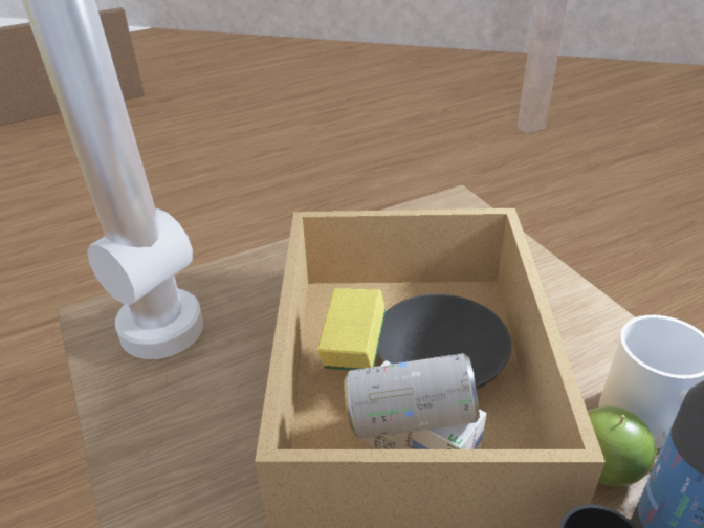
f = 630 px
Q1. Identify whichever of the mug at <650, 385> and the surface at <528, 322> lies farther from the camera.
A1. the surface at <528, 322>

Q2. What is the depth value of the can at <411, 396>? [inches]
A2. 23.1 inches

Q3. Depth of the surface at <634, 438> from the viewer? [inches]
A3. 24.5 inches

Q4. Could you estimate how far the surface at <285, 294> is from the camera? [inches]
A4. 28.7 inches

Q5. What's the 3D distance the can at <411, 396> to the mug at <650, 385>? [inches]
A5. 9.9 inches

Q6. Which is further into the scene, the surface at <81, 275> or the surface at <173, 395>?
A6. the surface at <81, 275>

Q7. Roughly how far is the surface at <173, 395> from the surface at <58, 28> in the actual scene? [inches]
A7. 16.8 inches

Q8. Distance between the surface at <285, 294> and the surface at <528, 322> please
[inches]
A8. 11.2 inches

